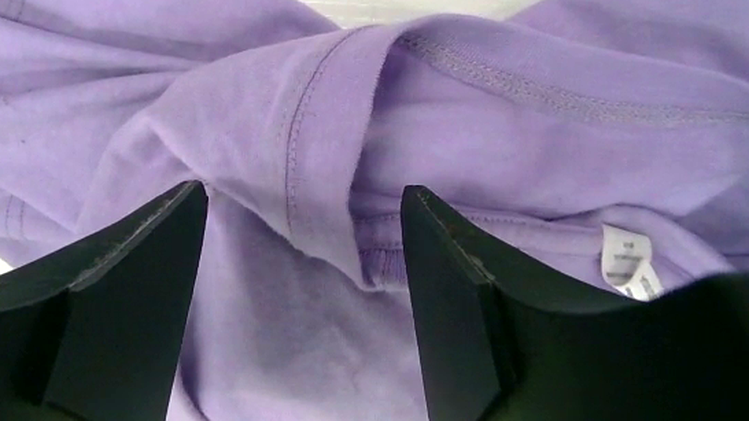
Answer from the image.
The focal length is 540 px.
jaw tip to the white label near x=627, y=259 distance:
12.1 centimeters
